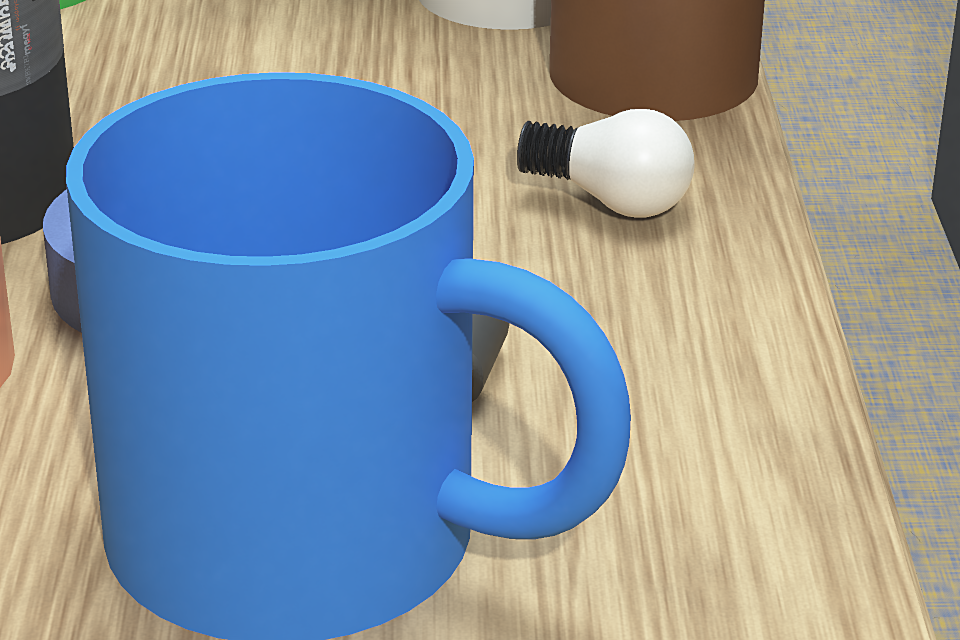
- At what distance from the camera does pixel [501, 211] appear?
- Approximately 569mm
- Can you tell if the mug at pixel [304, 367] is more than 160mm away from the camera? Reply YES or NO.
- YES
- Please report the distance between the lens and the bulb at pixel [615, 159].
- Approximately 550mm
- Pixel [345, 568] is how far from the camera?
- Approximately 419mm
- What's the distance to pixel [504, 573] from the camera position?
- Approximately 444mm
